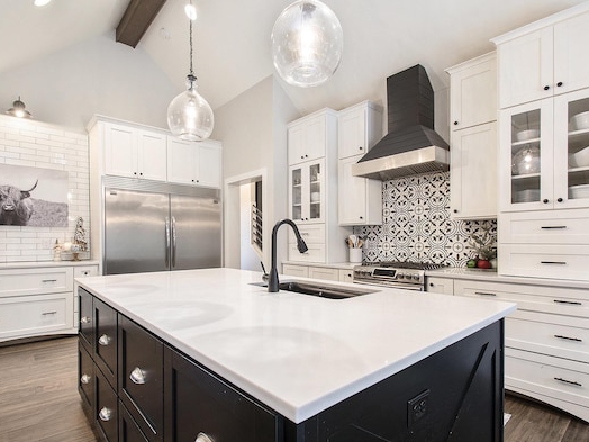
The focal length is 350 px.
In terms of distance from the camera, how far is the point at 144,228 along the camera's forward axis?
4.44 metres

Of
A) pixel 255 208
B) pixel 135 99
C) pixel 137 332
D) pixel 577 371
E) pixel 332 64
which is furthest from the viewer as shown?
pixel 255 208

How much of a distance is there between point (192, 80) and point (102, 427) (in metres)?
2.19

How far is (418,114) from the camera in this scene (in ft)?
10.6

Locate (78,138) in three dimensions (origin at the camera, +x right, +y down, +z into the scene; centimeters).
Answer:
(-282, -107, 447)

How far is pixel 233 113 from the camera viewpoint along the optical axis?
5103mm

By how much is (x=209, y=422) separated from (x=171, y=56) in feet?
17.2

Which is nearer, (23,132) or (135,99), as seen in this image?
(23,132)

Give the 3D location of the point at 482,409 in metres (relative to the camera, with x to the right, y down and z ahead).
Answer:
(0.68, 0.68, 1.26)

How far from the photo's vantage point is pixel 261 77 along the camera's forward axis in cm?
450

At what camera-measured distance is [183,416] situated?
973 millimetres

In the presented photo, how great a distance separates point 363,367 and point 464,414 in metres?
0.68

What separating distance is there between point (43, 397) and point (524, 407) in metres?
3.38

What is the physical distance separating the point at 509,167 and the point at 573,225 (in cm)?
57

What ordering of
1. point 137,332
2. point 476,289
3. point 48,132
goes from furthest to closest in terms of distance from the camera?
point 48,132, point 476,289, point 137,332

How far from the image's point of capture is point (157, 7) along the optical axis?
4140 millimetres

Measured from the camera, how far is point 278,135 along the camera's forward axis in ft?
14.4

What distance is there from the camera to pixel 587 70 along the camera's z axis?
221 cm

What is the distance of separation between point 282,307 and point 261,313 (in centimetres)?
13

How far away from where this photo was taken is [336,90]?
409 cm

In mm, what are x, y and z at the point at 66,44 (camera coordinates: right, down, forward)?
(-2869, -2225, 4330)

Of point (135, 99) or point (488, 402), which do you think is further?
point (135, 99)

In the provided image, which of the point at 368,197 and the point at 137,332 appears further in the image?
the point at 368,197
